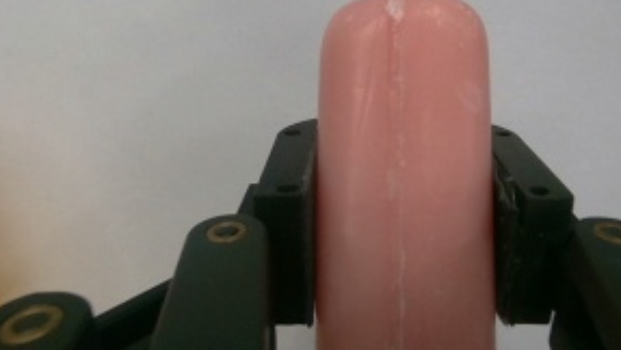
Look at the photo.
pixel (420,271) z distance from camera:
67 mm
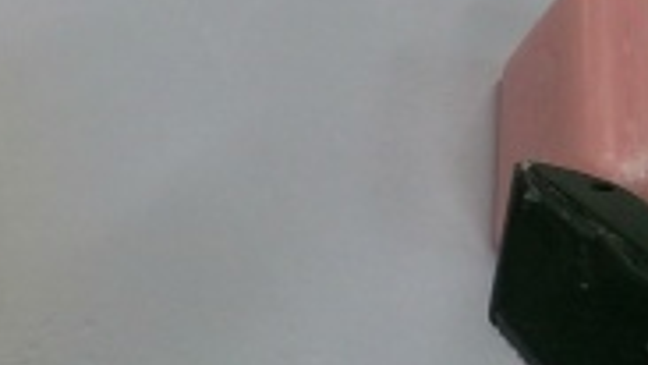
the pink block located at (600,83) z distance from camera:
215 mm
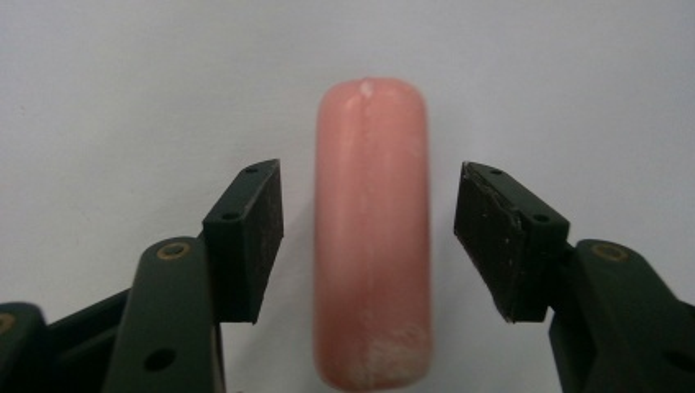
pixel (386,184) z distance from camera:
83 mm
